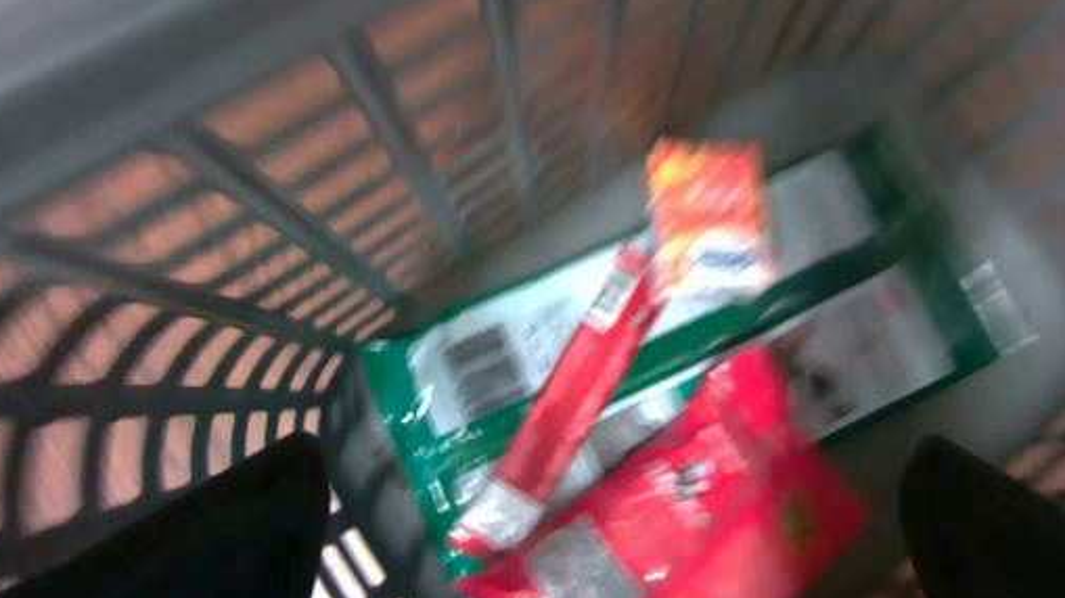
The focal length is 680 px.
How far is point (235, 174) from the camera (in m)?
0.155
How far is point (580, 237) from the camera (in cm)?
35.0
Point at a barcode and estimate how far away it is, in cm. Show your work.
Position in the image: (482, 356)
Edge pixels: (470, 337), (499, 409)
Size in the image = sqrt((499 - 470)^2 + (409 - 337)^2) = 78 px
True size ≈ 3.7 cm
Distance = focal length * true size / size in the image = 680 * 3.7 / 78 = 32.3 cm
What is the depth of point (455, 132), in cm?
20.6
